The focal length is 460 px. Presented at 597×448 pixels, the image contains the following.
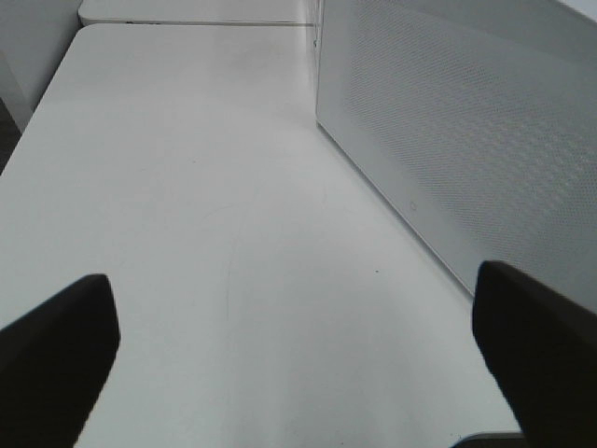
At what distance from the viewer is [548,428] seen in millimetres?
93

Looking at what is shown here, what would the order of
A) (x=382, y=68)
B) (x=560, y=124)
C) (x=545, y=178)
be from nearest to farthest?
(x=560, y=124), (x=545, y=178), (x=382, y=68)

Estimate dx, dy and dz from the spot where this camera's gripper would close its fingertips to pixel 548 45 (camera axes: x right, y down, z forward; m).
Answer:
(0.140, -0.120, 0.138)

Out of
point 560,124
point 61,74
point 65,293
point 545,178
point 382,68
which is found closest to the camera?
point 65,293

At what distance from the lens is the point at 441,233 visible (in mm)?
411

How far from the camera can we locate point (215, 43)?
0.671m

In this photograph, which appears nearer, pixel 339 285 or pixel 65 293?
pixel 65 293

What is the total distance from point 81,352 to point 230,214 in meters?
0.364

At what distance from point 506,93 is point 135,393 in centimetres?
33.9

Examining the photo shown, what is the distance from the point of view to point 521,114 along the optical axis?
0.957 ft

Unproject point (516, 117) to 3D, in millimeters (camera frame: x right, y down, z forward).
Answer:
(140, -55, 296)

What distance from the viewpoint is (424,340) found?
38.5 centimetres

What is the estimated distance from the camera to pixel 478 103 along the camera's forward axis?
320mm

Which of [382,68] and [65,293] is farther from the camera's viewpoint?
[382,68]

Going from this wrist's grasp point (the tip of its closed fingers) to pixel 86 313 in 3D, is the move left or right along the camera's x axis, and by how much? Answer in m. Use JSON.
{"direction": "left", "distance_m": 0.048}

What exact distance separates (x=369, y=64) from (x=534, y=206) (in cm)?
19.0

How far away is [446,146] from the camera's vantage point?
0.365m

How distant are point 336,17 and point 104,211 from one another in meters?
0.295

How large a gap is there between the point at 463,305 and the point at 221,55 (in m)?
0.461

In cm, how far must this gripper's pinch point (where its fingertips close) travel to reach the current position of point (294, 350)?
27.0

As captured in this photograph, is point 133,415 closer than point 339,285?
Yes

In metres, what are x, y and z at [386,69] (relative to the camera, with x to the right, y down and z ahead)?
(0.077, -0.115, 0.397)

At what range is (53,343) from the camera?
9.2 cm

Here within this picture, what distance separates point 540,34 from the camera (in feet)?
0.853

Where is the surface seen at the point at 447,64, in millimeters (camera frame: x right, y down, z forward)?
(108, -100, 333)

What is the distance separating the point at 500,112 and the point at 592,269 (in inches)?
4.45

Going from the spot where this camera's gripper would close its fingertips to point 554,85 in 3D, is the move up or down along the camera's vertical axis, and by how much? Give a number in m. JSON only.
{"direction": "up", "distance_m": 0.099}
